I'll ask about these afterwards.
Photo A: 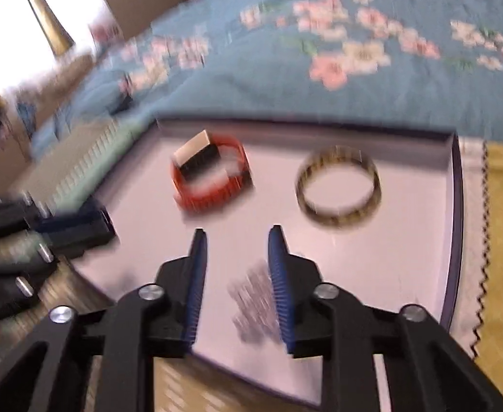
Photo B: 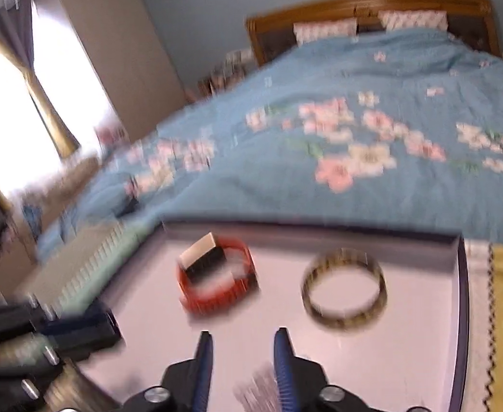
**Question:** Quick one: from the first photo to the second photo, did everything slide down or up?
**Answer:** Down

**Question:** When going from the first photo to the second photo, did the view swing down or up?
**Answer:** Up

